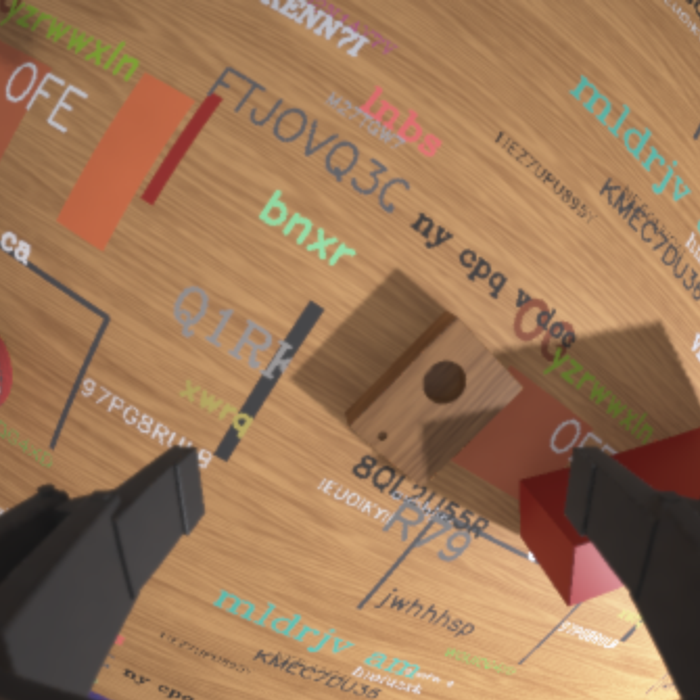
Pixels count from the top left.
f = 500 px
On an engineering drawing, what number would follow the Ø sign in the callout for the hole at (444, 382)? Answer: ~2.2 centimetres.
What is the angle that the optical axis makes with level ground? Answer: ~75°.
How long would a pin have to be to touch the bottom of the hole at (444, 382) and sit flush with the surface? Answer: ~1.1 centimetres.
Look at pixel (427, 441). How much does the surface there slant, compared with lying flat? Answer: ~0°.
